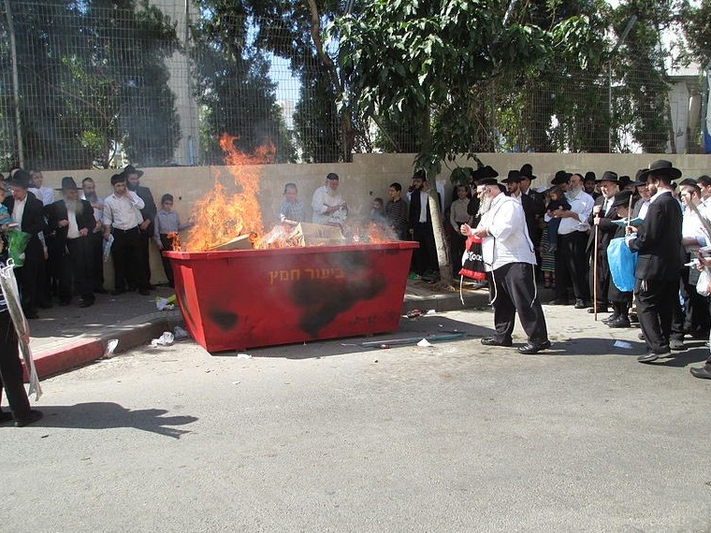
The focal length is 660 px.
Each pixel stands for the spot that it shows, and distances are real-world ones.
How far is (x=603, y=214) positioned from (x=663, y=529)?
6.24m

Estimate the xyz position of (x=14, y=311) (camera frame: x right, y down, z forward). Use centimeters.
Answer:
(-257, 34, 502)

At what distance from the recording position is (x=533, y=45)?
9872mm

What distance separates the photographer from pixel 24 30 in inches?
393

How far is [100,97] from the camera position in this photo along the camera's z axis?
10580 mm

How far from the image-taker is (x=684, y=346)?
23.8ft

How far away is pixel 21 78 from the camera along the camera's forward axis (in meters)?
10.1

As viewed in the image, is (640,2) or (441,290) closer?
(441,290)

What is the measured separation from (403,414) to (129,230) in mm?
6474

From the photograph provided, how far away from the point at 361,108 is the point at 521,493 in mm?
7145

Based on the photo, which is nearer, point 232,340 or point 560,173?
point 232,340

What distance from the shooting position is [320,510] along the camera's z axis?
3590 mm

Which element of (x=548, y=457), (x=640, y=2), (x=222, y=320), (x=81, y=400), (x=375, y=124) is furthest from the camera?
(x=640, y=2)

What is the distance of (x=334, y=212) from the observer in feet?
36.5

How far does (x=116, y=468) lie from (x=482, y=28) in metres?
7.69

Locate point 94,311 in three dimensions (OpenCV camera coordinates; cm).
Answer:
(-354, 62, 904)

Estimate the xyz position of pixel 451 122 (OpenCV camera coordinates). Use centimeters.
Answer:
(152, -229, 1047)

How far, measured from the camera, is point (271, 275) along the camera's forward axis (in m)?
7.17

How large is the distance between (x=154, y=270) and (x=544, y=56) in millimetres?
7087

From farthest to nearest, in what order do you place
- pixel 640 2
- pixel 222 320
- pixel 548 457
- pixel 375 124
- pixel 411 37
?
pixel 640 2, pixel 375 124, pixel 411 37, pixel 222 320, pixel 548 457

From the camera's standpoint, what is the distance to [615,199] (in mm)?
8607

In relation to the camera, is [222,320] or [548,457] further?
[222,320]

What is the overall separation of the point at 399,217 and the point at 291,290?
5027 mm
